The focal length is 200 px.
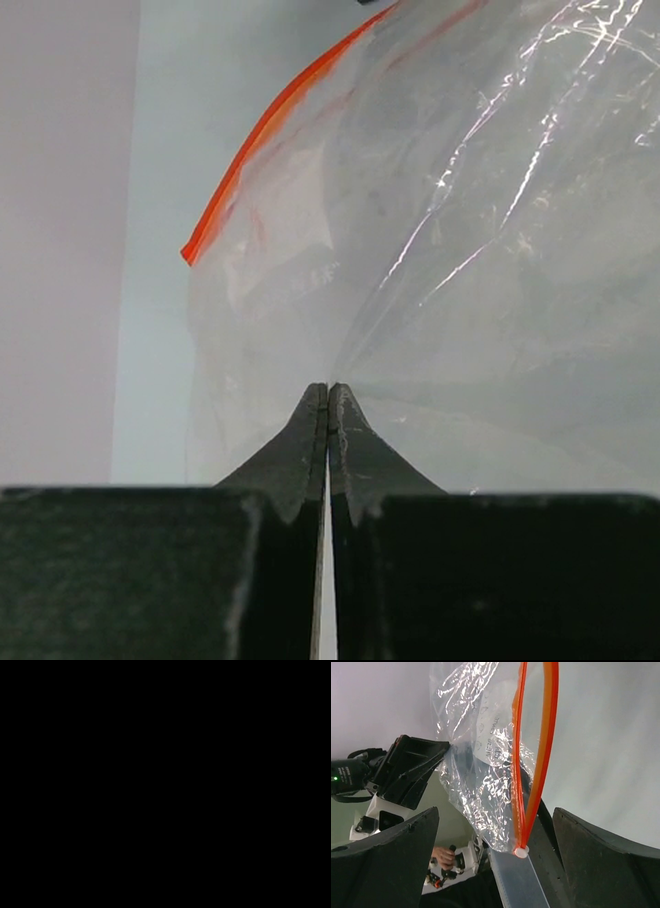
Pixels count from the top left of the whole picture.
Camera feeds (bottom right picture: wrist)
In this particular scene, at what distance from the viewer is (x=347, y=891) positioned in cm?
6.0

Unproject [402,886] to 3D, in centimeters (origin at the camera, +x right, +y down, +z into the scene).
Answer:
(-4.3, 4.5, 8.9)

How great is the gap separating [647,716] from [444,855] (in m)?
0.956

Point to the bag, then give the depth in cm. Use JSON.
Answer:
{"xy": [480, 749], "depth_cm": 22.6}

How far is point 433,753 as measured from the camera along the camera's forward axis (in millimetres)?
285

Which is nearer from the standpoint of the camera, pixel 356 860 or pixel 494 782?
pixel 356 860

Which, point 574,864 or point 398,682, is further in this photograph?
point 398,682

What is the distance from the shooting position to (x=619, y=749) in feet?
0.750

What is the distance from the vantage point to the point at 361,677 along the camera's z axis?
58.6 cm

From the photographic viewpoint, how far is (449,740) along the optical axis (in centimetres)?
27.6

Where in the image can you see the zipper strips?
(545, 739)

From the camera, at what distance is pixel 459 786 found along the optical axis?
0.272 metres

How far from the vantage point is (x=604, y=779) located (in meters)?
0.255

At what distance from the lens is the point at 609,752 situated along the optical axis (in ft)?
0.794

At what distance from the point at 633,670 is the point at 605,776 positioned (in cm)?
11.6

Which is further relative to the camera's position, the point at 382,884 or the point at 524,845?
the point at 524,845

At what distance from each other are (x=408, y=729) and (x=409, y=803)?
558 mm

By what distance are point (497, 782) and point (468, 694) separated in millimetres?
117

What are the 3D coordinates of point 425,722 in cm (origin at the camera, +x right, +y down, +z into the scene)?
(-28.0, -24.7, 77.3)
